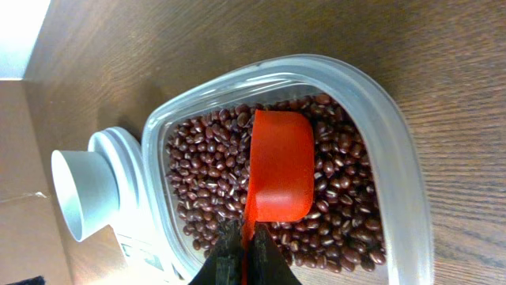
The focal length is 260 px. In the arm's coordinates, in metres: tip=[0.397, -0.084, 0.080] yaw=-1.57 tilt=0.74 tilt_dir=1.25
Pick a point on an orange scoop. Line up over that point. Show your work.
Orange scoop: pixel (281, 151)
Where the gripper would land: (317, 193)
Gap right in the picture: about -0.007 m
Gap up in the picture: about 0.026 m
Picture right, in the arm's axes = (cos(yaw), sin(yaw)) = (cos(-1.57), sin(-1.57)) = (0.001, -1.000)
Picture up, in the arm's axes = (-sin(yaw), cos(yaw)) = (1.000, 0.001)
Move = gap right * picture right + gap up * picture up = -0.007 * (0.001, -1.000) + 0.026 * (1.000, 0.001) = (0.026, 0.007) m
New position = tip + move = (0.397, -0.084) + (0.026, 0.007) = (0.423, -0.077) m
Distance to move = sqrt(0.026^2 + 0.007^2) = 0.027 m
Already lined up (within 0.02 m)? 0.027 >= 0.02, so no
